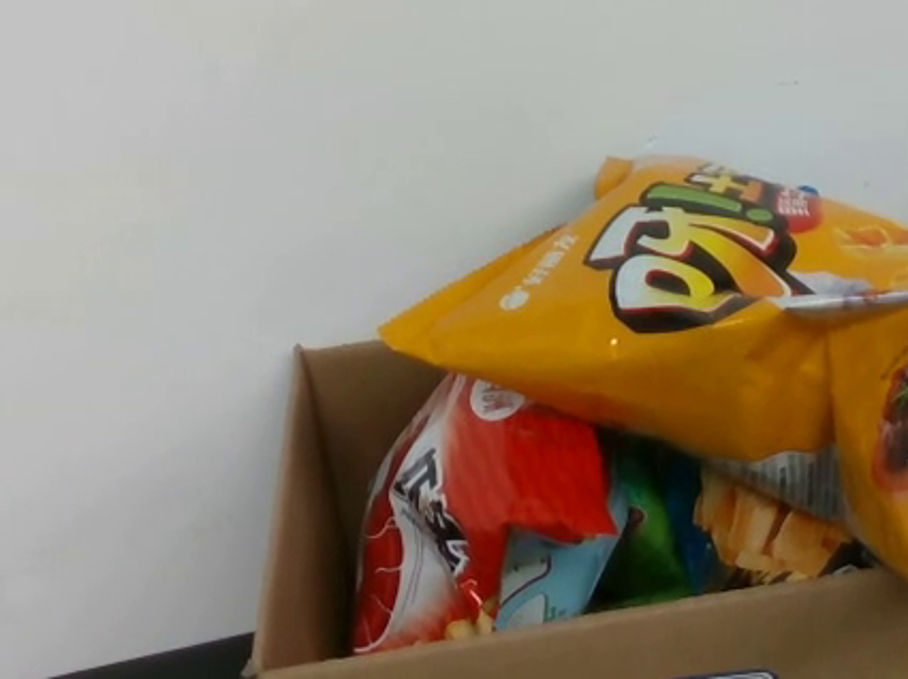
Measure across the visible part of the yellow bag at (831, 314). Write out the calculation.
True size ~ 10.8 cm
Edge pixels: (750, 479), (879, 219)
Size in pixels = sqrt((879 - 750)**2 + (479 - 219)**2) = 290 px
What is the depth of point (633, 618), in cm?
41.3
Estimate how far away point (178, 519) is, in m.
0.614
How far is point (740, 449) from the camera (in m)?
0.451
